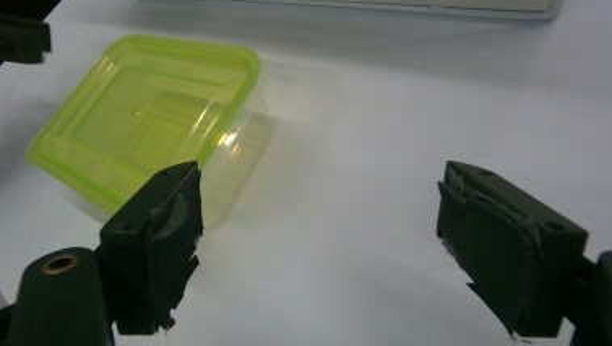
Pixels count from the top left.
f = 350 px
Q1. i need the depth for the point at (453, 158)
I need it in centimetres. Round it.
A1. 18

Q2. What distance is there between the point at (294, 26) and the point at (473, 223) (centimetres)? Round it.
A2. 22

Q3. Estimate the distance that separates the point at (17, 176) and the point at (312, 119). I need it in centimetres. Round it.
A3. 28

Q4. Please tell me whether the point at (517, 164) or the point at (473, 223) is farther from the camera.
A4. point at (517, 164)

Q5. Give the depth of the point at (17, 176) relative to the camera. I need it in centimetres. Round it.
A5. 31

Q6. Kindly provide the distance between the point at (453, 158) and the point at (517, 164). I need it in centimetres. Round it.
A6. 3

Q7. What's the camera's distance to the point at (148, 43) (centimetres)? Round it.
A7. 23

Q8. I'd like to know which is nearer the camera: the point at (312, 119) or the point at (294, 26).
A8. point at (312, 119)

